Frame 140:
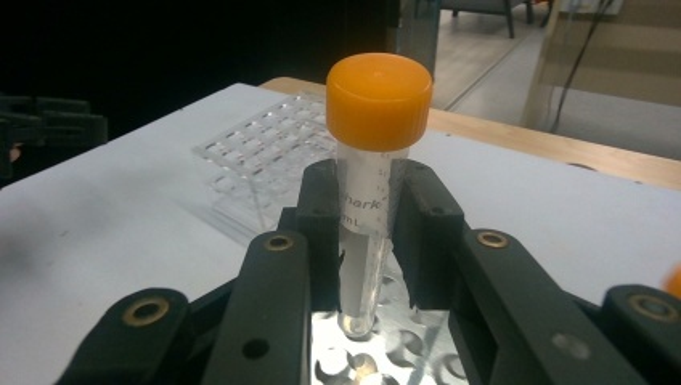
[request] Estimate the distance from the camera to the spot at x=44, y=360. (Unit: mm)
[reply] 243 mm
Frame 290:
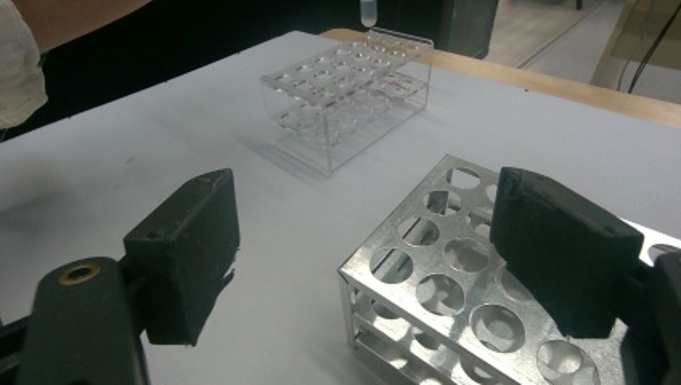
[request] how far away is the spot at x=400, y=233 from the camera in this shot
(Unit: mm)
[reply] 166 mm
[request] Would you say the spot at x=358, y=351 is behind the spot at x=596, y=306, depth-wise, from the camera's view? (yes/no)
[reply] yes
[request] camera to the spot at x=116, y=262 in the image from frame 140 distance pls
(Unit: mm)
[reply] 312 mm
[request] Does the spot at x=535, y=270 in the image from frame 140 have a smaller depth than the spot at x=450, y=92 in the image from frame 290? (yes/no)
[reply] yes
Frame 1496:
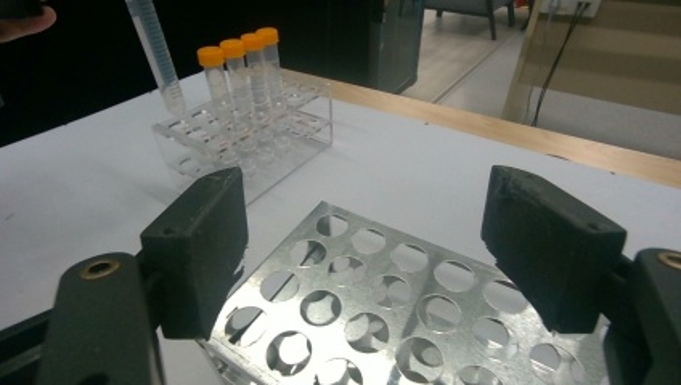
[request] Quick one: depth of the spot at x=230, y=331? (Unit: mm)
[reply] 153 mm
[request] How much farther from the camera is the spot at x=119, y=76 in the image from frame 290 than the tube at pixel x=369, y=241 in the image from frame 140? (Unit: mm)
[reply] 631 mm
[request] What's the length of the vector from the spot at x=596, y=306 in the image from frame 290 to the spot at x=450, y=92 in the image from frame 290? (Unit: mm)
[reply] 377 mm
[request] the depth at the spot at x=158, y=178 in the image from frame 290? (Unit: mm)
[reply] 324 mm
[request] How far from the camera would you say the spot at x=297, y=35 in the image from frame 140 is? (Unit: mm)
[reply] 1372 mm
